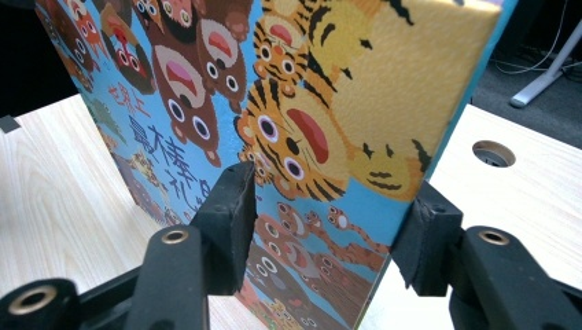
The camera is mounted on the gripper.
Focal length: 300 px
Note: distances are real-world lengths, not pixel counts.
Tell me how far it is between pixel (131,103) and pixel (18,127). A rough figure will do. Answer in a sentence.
Between pixel (131,103) and pixel (18,127), the distance is 404 mm.
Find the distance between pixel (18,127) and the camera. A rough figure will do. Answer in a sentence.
Pixel (18,127) has a depth from the camera of 444 mm.
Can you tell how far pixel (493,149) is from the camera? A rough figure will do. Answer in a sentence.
Pixel (493,149) lies at roughly 392 mm from the camera.
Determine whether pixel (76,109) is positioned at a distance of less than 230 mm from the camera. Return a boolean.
False
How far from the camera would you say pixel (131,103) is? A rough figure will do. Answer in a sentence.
By my estimate, pixel (131,103) is 183 mm from the camera.
